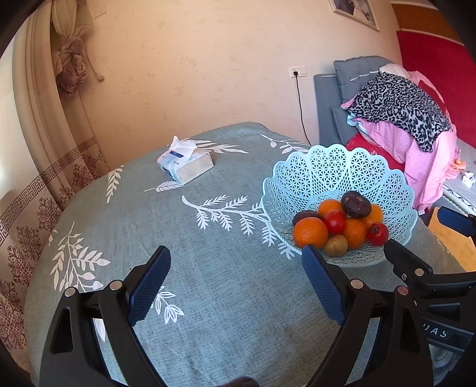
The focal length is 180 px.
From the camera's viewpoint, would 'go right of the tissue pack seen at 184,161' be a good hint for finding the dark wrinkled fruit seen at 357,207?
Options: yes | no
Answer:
yes
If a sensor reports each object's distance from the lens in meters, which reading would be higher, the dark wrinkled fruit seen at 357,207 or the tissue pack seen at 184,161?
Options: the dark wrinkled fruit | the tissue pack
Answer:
the tissue pack
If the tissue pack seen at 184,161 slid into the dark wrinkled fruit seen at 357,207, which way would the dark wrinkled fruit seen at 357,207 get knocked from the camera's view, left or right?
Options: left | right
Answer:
right
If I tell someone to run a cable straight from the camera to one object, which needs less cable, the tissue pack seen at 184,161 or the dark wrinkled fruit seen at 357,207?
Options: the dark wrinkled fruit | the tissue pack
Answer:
the dark wrinkled fruit
